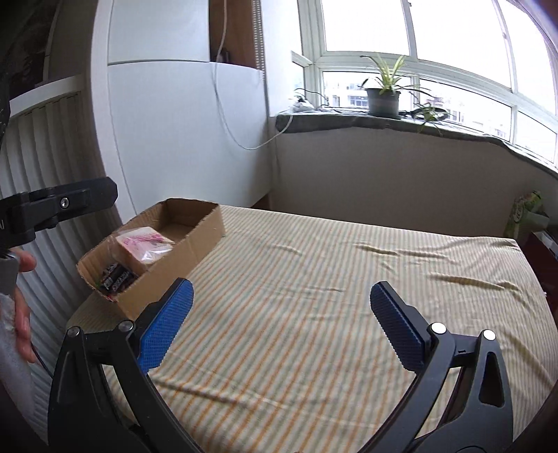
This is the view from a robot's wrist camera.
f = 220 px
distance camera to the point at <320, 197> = 846 mm
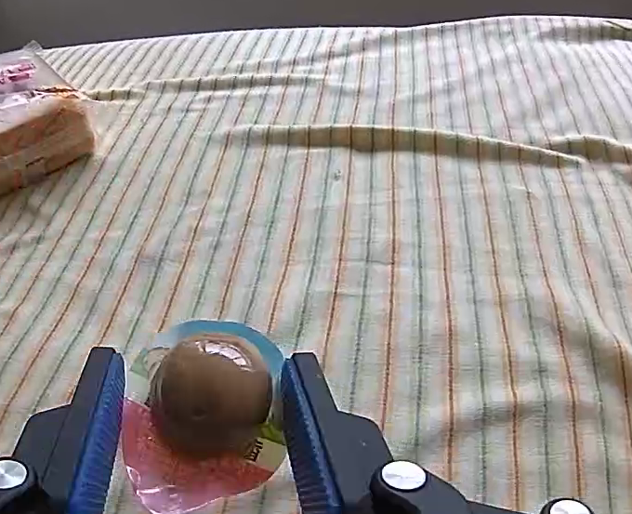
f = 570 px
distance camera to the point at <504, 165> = 230 mm
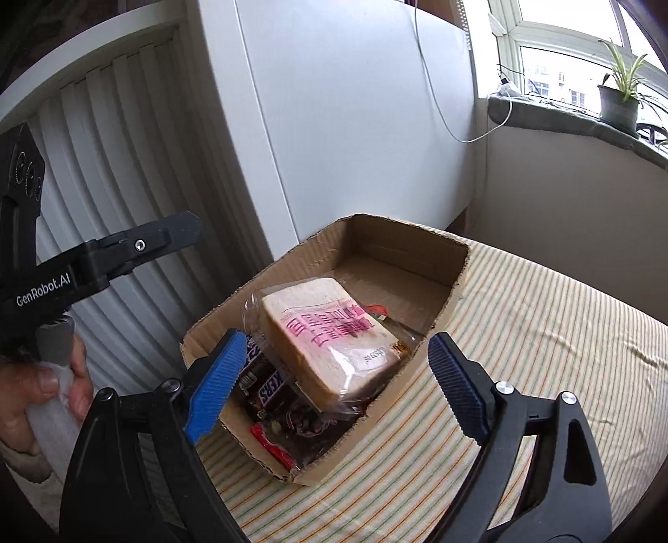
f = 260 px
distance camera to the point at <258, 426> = 160 mm
